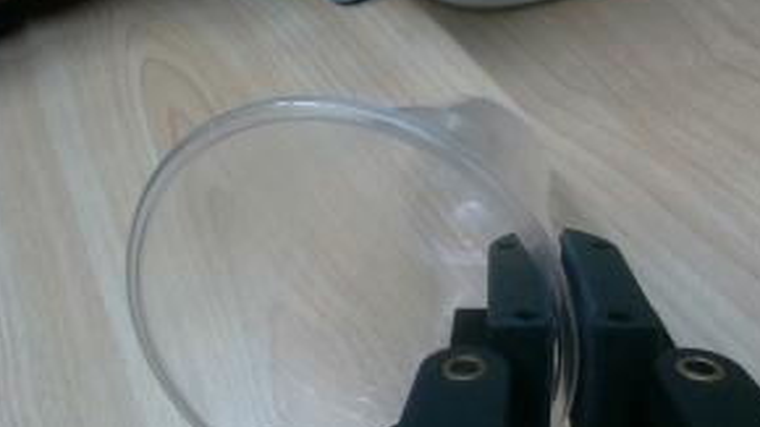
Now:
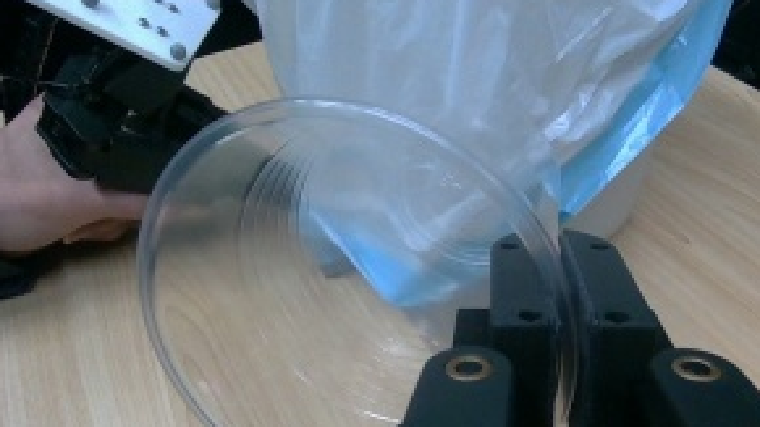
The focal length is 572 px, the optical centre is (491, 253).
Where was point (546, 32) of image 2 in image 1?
out of view
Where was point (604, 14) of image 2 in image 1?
out of view
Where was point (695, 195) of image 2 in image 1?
out of view
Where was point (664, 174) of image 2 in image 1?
out of view
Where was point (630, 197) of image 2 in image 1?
out of view
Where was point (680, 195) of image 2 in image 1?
out of view
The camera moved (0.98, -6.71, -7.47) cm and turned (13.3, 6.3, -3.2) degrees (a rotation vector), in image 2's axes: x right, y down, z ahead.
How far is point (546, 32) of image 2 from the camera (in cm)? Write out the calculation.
Same point in image 1: out of view, so can't triangulate
Depth by eye ≈ 19.3 cm
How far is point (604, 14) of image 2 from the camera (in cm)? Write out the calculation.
Same point in image 1: out of view, so can't triangulate
Depth by eye ≈ 20.0 cm
